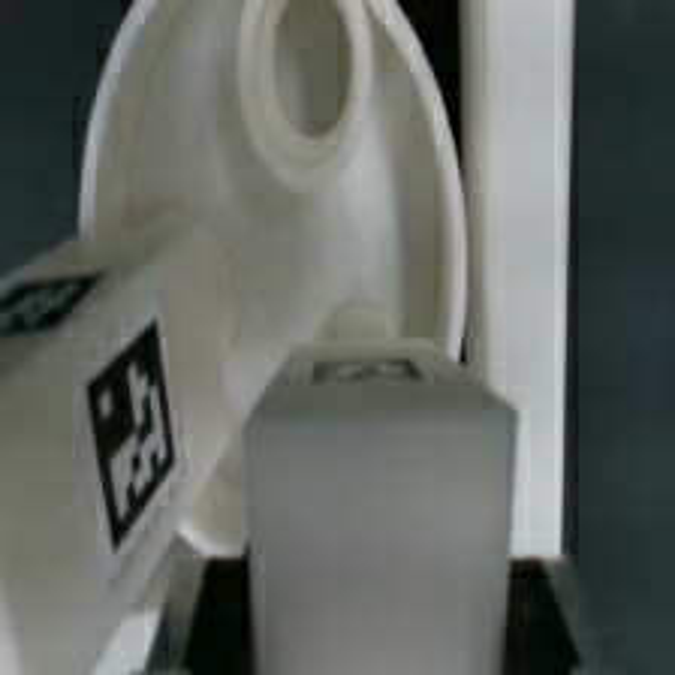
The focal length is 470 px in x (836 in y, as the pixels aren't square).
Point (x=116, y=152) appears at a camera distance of 13.1cm.
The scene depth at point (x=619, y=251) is 15.2cm.
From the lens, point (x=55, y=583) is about 8.5cm away.
